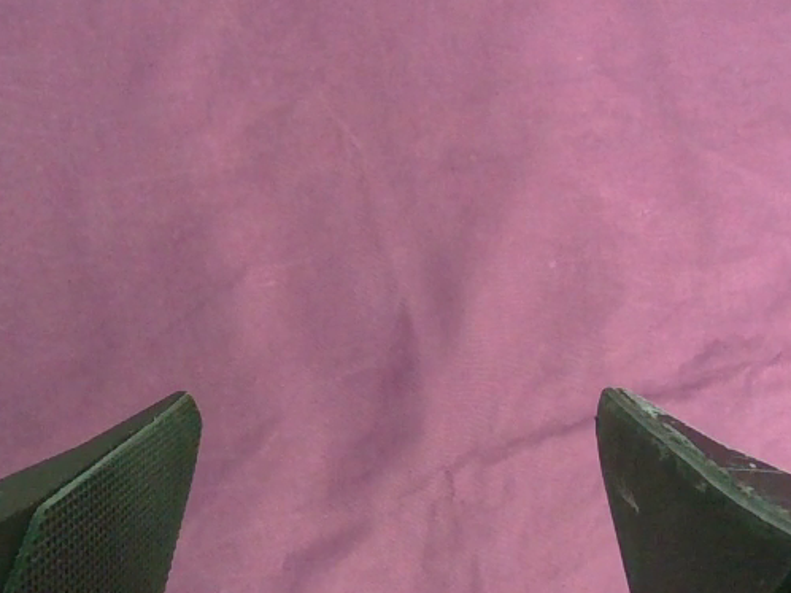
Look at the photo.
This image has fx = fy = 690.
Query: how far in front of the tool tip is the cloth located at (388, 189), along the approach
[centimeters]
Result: Close to 13.2 cm.
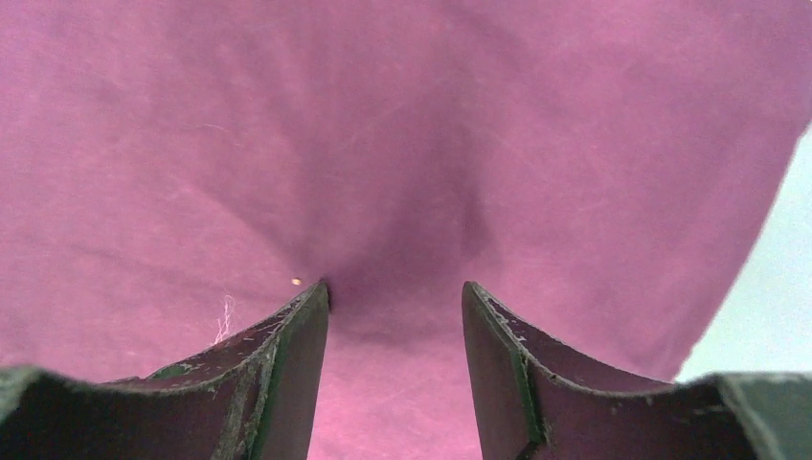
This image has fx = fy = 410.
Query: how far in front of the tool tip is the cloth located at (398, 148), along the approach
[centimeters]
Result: Close to 3.3 cm.
